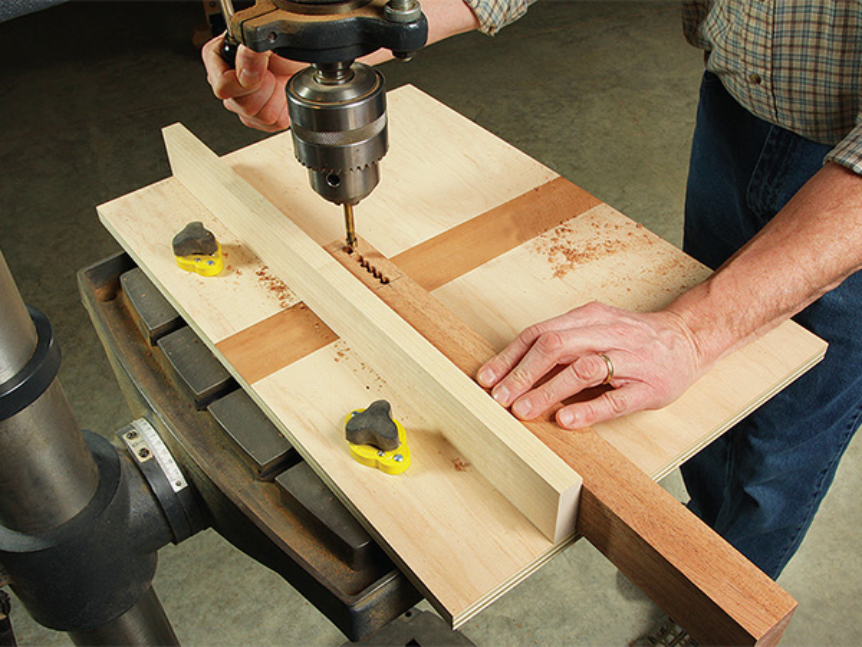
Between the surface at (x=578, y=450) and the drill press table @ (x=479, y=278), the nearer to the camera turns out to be the surface at (x=578, y=450).
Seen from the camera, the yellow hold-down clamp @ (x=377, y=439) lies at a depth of 86.4 cm.
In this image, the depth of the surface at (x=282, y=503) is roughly 88.7 cm.
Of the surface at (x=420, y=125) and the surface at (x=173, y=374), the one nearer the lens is the surface at (x=173, y=374).
